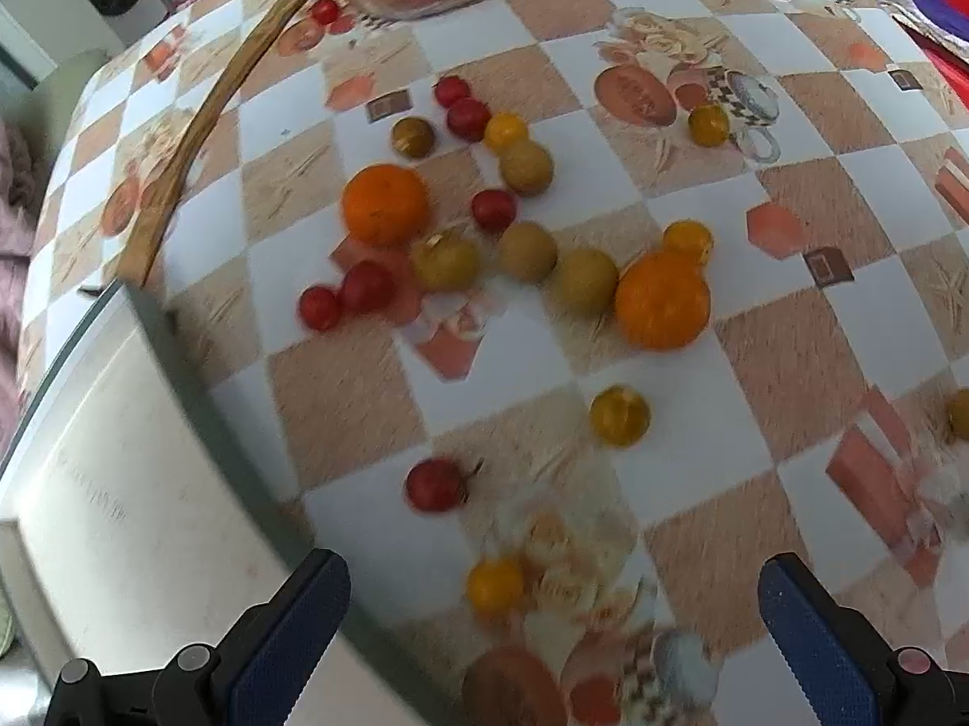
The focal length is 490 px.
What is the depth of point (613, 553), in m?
0.187
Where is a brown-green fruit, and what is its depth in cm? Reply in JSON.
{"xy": [526, 247], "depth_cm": 18.8}
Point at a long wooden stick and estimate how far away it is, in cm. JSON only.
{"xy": [145, 240], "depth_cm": 20.9}
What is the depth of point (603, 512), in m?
0.190
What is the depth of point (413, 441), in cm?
19.5
